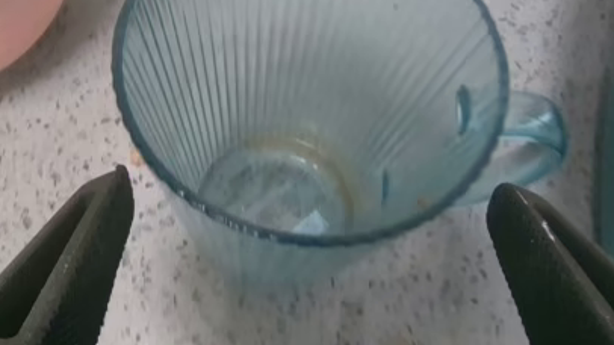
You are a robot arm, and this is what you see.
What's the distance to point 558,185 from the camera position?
The distance from the camera to point 558,185 is 229 mm.

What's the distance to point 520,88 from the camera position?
The distance from the camera to point 520,88 is 249 mm.

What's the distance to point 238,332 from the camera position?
The distance from the camera to point 238,332 is 184 mm.

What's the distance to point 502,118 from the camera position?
The distance from the camera to point 502,118 is 108 mm.

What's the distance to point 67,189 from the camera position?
The distance from the camera to point 67,189 is 195 mm.

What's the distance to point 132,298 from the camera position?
The distance from the camera to point 132,298 is 183 mm.

